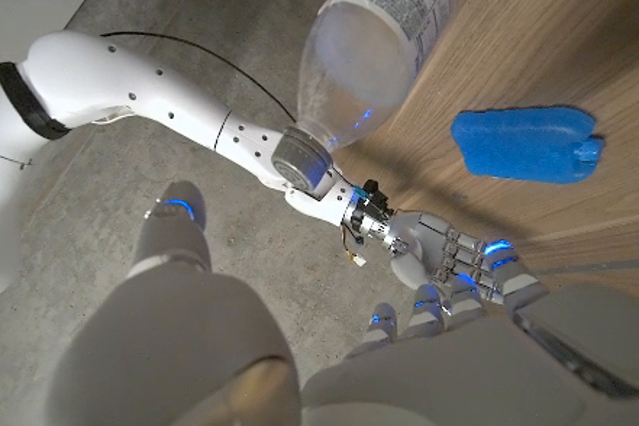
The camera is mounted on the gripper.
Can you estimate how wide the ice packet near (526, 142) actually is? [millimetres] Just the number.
77
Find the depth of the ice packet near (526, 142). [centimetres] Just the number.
32.7
